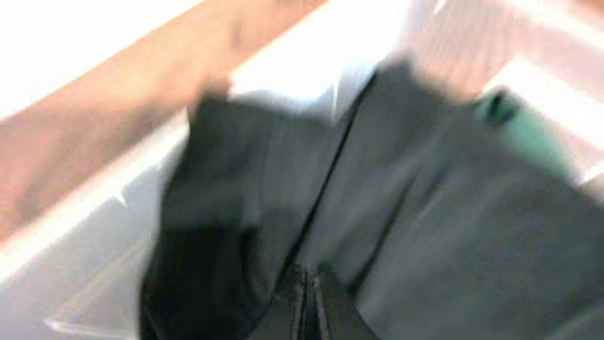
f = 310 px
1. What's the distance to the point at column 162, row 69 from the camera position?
0.307 m
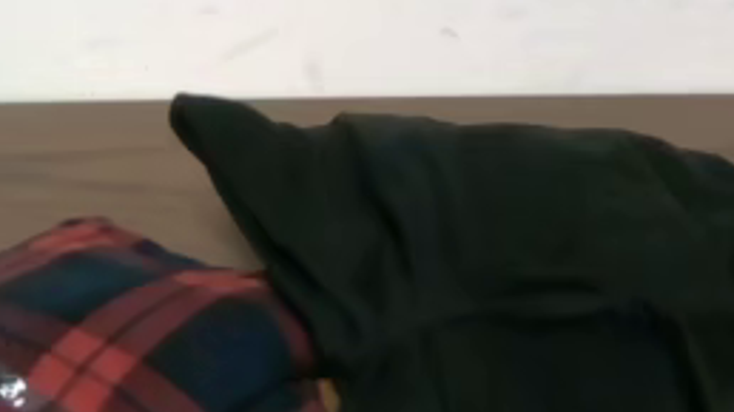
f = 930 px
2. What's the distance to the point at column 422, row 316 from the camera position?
0.306 m
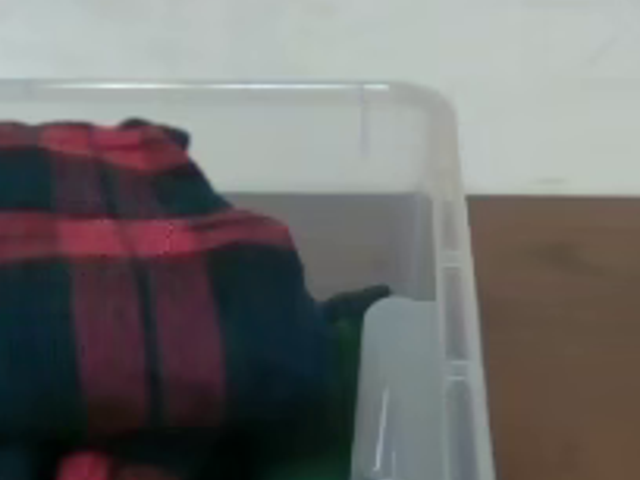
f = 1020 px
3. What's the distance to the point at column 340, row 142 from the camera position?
0.370 m
